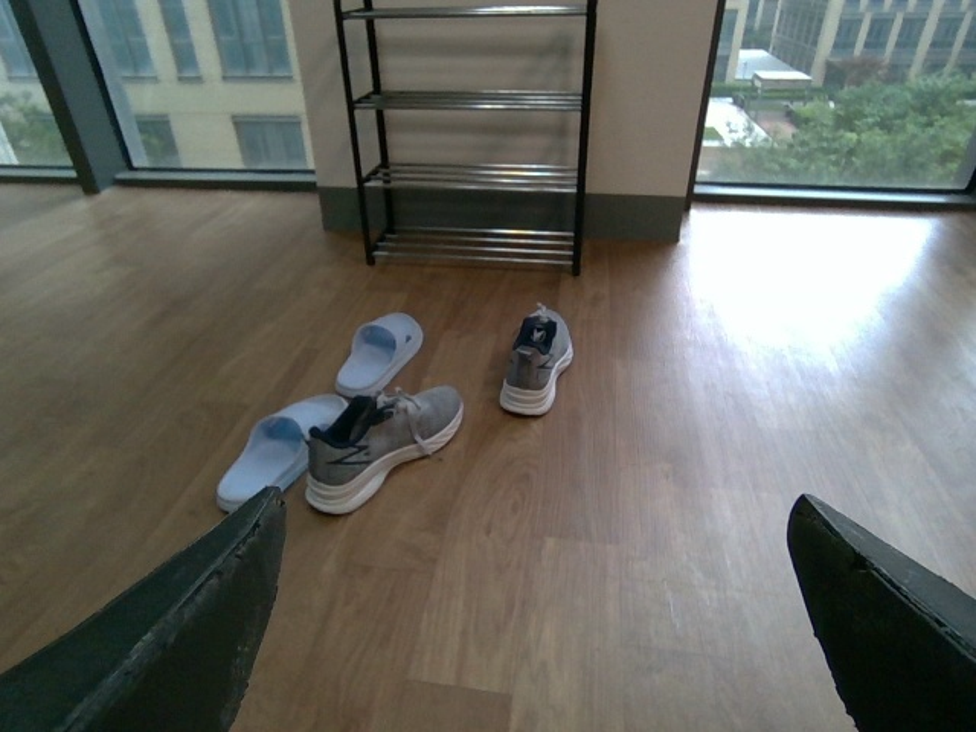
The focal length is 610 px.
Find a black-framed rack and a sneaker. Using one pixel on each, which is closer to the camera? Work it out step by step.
Black-framed rack: pixel (507, 243), depth ≈ 161.3 cm
Sneaker: pixel (385, 430), depth ≈ 83.2 cm
Depths: 83.2 < 161.3
Closer to the camera: sneaker
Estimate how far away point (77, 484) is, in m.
0.85
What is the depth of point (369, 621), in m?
0.67
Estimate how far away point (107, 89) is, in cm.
202.8
